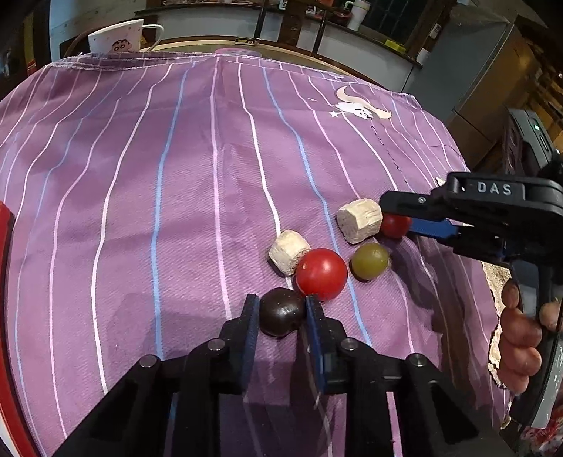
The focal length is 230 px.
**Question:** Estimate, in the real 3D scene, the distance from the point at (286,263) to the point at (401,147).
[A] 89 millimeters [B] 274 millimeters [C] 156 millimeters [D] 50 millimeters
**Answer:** [B]

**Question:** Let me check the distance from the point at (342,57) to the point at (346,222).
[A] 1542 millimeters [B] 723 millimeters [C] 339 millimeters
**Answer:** [A]

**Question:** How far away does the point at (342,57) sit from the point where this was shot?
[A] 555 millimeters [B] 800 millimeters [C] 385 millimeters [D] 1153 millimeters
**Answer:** [D]

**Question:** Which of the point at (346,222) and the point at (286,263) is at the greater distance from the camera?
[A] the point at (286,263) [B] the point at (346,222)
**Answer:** [B]

